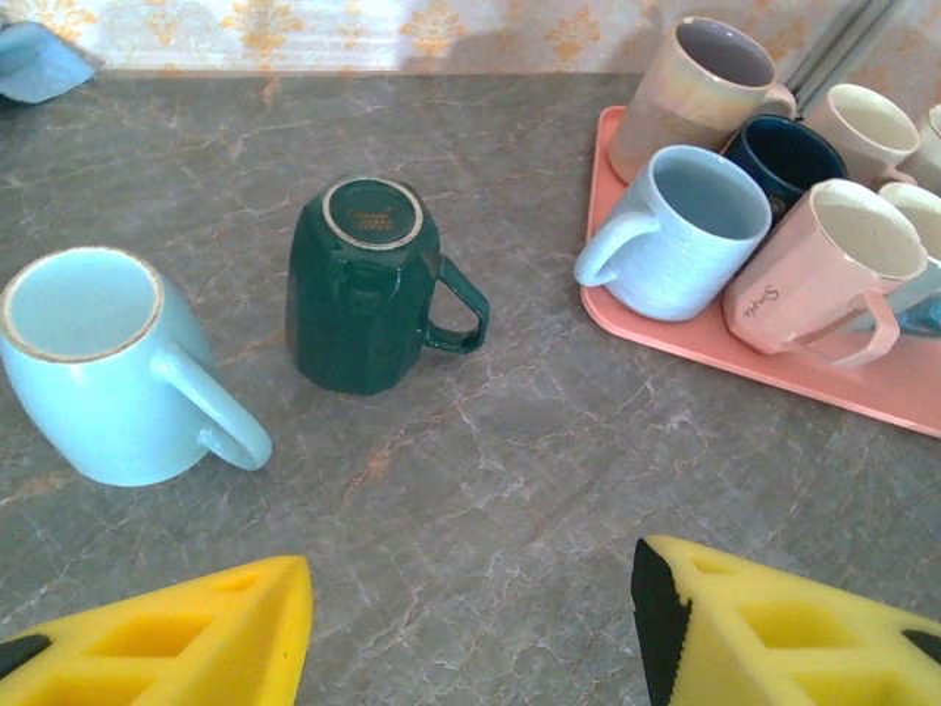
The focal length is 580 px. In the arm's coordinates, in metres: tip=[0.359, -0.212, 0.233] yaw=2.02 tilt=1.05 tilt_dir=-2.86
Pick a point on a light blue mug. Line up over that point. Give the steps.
Light blue mug: pixel (91, 368)
Spot straight below the gripper: (346, 672)
Offset right in the image ≈ -0.113 m
Offset up in the image ≈ 0.091 m
Image right, in the arm's axes = (cos(yaw), sin(yaw)) = (cos(2.02), sin(2.02)) = (-0.434, 0.901)
Image up, in the arm's axes = (-sin(yaw), cos(yaw)) = (-0.901, -0.434)
Move = offset right * image right + offset up * image up = -0.113 * (-0.434, 0.901) + 0.091 * (-0.901, -0.434) = (-0.033, -0.141) m
Goal = tip + move = (0.359, -0.212) + (-0.033, -0.141) = (0.326, -0.353) m
Length of the move = sqrt((-0.033)^2 + (-0.141)^2) = 0.145 m
Lined up already (within 0.02 m)? 0.145 >= 0.02, so no
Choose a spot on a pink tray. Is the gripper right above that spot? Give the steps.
Pink tray: pixel (766, 353)
Spot straight below the gripper: (346, 672)
Offset right in the image ≈ 0.290 m
Offset up in the image ≈ 0.215 m
Image right, in the arm's axes = (cos(yaw), sin(yaw)) = (cos(2.02), sin(2.02)) = (-0.434, 0.901)
Image up, in the arm's axes = (-sin(yaw), cos(yaw)) = (-0.901, -0.434)
Move = offset right * image right + offset up * image up = 0.290 * (-0.434, 0.901) + 0.215 * (-0.901, -0.434) = (-0.320, 0.168) m
Goal = tip + move = (0.359, -0.212) + (-0.320, 0.168) = (0.039, -0.044) m
Length of the move = sqrt((-0.320)^2 + 0.168^2) = 0.361 m
Lined up (within 0.02 m)? 0.361 >= 0.02, so no
